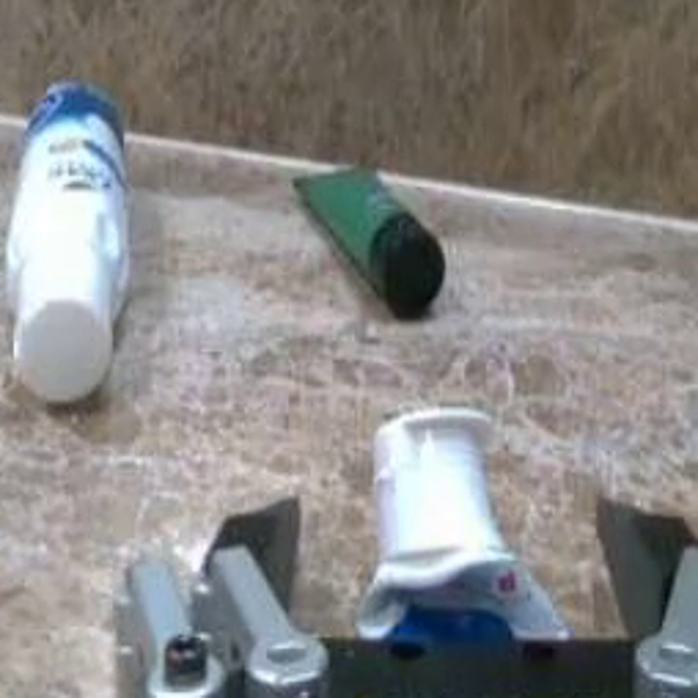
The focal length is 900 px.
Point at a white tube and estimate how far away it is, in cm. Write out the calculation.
Pixel: (72, 229)
Edge pixels: (9, 243), (125, 243)
Size in the image = 125 - 9 = 116 px
Actual size ~ 3.5 cm
Depth = focal length * actual size / size in the image = 900 * 3.5 / 116 = 27.2 cm
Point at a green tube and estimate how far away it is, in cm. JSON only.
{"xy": [377, 232], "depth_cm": 32.9}
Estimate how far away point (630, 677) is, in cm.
13.6
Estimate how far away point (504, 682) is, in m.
0.13
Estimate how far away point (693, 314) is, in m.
0.35
